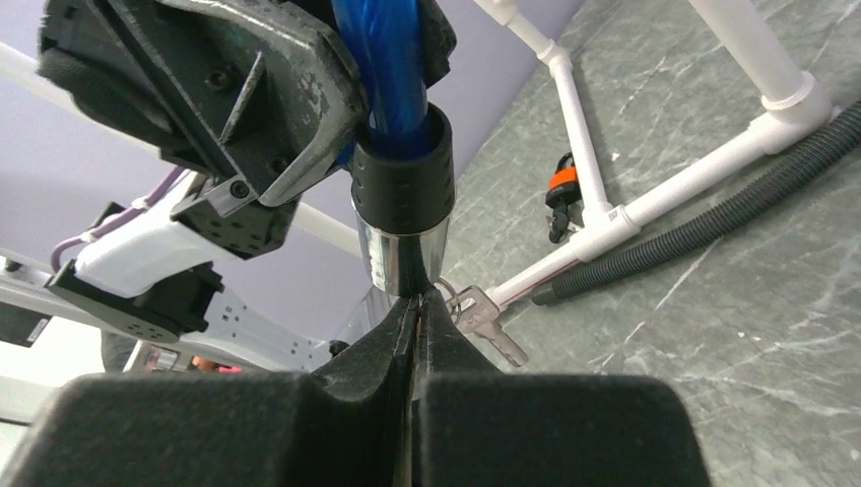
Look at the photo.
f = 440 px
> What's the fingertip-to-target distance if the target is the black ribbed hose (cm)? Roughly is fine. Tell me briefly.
Approximately 35 cm.
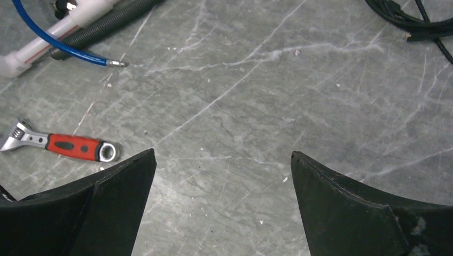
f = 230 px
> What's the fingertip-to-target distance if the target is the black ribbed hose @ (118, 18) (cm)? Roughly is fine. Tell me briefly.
Approximately 37 cm.
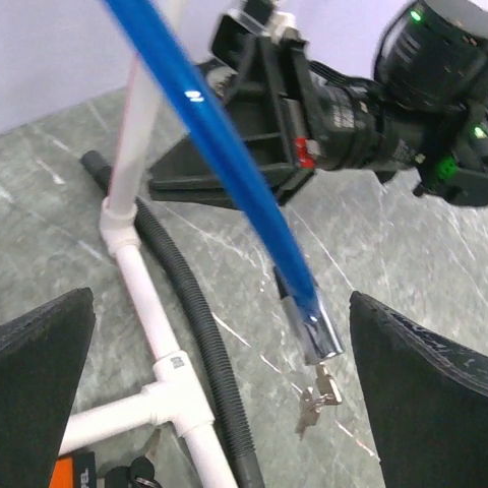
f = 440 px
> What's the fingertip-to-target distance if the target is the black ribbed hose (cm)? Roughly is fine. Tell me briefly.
Approximately 27 cm.
